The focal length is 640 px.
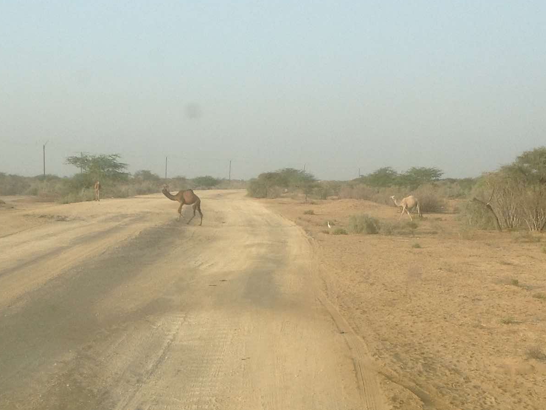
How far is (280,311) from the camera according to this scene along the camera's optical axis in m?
9.11

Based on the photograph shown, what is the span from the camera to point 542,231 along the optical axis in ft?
74.7

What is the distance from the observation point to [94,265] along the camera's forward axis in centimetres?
1208

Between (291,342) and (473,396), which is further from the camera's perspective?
(291,342)

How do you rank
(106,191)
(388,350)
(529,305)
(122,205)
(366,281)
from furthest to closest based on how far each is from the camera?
(106,191) → (122,205) → (366,281) → (529,305) → (388,350)

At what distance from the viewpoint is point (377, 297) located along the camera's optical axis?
1061 centimetres

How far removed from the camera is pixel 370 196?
51146 millimetres

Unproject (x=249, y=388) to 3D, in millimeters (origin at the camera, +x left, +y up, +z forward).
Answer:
(217, -1609, 5691)

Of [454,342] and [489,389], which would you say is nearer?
[489,389]

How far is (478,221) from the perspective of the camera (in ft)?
80.0

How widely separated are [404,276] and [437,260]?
274 centimetres

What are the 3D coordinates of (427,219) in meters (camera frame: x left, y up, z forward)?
(-6.78, -0.65, 29.76)

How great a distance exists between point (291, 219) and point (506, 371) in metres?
22.2

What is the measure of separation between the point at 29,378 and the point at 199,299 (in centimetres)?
432

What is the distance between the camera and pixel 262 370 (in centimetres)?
626

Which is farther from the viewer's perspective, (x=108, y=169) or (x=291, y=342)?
(x=108, y=169)

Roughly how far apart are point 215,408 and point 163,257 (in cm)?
919

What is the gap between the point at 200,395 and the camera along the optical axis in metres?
5.43

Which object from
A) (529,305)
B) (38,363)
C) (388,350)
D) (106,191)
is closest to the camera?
(38,363)

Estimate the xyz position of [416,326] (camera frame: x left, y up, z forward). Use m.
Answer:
(-1.80, -1.55, 8.55)

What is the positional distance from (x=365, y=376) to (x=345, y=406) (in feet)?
3.01

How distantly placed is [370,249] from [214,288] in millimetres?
7560

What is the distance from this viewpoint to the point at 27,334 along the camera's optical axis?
22.5 ft
